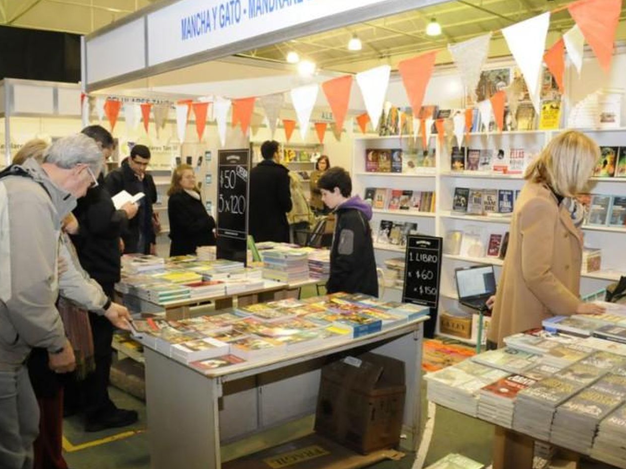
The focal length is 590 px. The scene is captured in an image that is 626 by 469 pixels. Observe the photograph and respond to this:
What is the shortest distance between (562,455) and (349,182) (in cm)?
183

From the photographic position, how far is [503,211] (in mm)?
5219

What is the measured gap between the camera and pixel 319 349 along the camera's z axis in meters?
2.63

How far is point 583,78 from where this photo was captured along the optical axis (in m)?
4.78

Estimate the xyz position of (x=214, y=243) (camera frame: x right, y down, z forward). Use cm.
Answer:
(-94, 9, 569)

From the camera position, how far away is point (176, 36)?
319 cm

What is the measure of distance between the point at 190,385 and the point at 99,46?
8.75 ft

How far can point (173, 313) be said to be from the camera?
361 cm

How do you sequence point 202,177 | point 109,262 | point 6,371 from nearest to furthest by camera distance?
point 6,371 → point 109,262 → point 202,177

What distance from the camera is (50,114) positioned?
6650 mm

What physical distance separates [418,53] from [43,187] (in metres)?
11.7

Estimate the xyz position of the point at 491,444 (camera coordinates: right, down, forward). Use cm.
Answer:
(102, 120, 334)

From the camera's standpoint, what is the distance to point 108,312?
278 cm

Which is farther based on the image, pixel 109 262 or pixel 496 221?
pixel 496 221

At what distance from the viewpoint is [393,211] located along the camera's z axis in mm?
5966

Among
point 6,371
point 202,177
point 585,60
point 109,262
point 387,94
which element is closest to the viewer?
point 6,371

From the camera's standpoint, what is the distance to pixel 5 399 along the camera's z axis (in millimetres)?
2136

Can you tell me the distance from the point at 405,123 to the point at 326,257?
1.97 metres

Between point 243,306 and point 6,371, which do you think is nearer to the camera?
point 6,371

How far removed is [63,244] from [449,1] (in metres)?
1.87

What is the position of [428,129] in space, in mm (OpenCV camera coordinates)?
(1060, -968, 5377)

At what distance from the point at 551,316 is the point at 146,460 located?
7.27 feet

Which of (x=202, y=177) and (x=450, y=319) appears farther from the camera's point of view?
(x=202, y=177)
